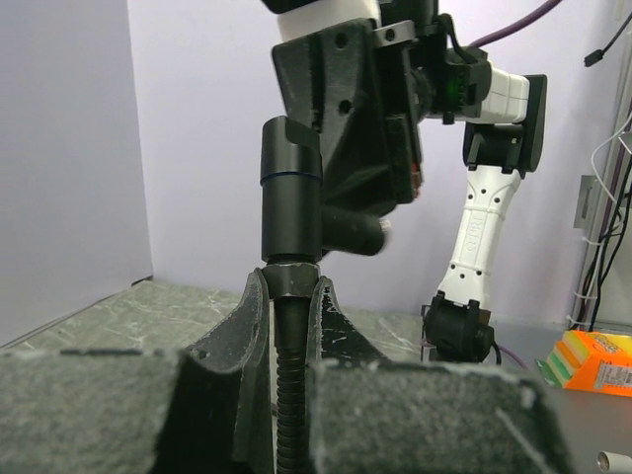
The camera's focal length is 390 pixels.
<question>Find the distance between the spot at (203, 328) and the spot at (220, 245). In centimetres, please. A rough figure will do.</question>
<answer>approx. 26cm</answer>
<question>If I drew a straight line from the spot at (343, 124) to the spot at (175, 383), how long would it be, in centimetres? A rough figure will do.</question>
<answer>approx. 17cm</answer>
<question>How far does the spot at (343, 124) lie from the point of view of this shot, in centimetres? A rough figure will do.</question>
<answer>approx. 19cm</answer>
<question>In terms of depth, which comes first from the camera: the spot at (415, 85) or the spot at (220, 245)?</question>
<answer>the spot at (415, 85)</answer>
